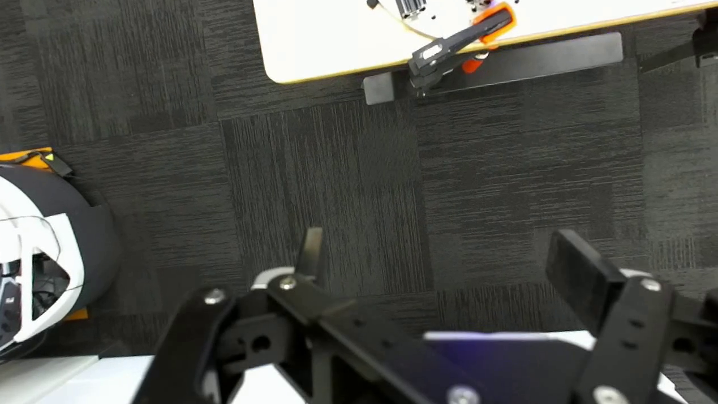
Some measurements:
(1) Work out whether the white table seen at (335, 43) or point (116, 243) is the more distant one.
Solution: point (116, 243)
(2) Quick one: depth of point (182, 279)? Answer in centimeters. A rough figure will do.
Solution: 144 centimeters
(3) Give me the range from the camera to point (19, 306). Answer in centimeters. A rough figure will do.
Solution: 121 centimeters
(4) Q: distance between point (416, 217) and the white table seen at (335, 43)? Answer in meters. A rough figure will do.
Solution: 0.90 meters
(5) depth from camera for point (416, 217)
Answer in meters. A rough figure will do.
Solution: 1.30 meters
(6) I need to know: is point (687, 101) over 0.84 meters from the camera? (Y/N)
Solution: Y
